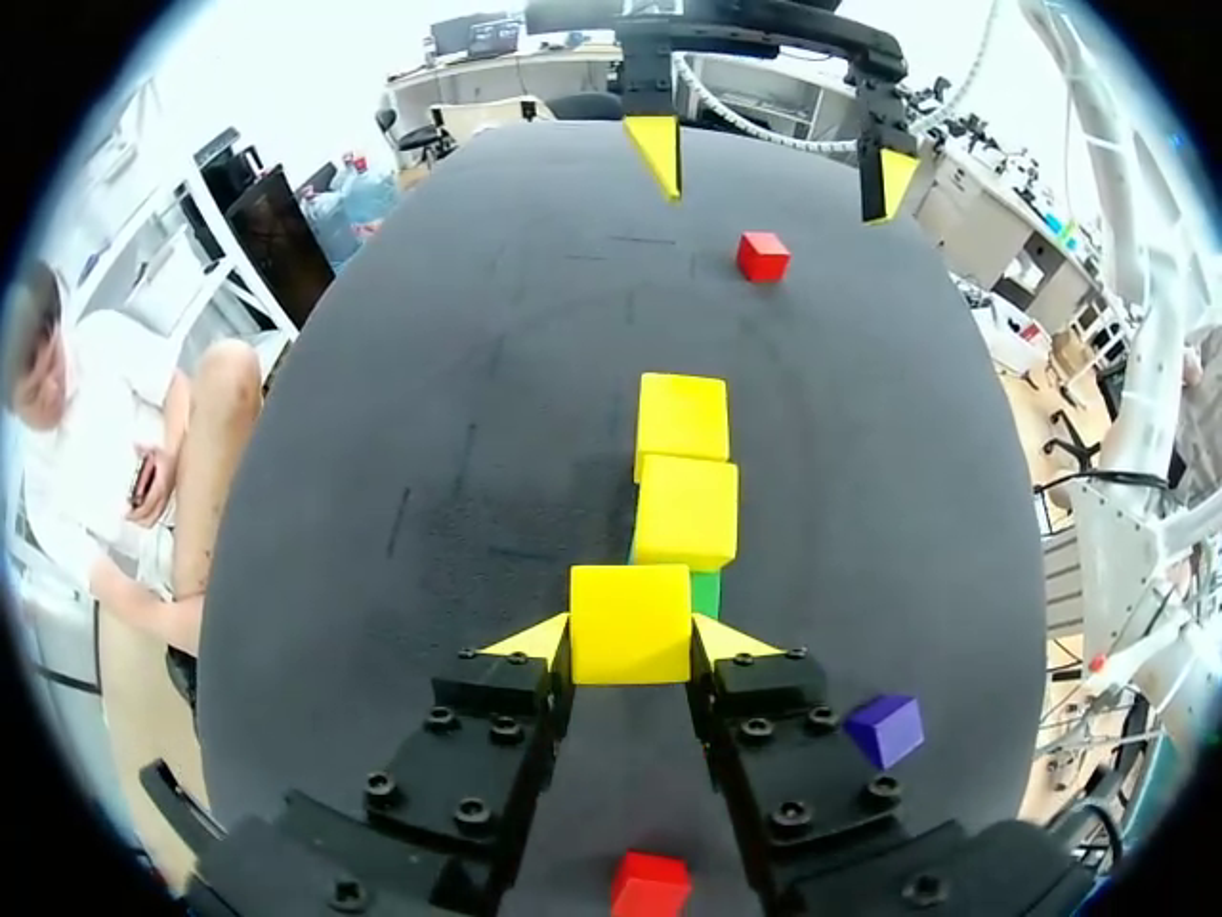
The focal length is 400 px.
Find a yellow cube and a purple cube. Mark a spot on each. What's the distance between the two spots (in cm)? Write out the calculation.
Yellow cube: at (631, 612), depth ~ 10.3 cm
Purple cube: at (884, 726), depth ~ 13.9 cm
Offset in the image plane ~ 15.6 cm
Depth offset = 13.9 - 10.3 = 3.6 cm
Distance = sqrt(offset in the image plane**2 + depth offset**2) = sqrt(15.6**2 + 3.6**2) = 16.0 cm
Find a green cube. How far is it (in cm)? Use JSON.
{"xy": [707, 583], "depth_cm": 13.8}
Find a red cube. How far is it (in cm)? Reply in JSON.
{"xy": [760, 253], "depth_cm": 26.5}
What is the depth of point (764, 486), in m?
0.221
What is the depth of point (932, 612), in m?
0.190
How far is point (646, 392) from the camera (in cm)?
13.7
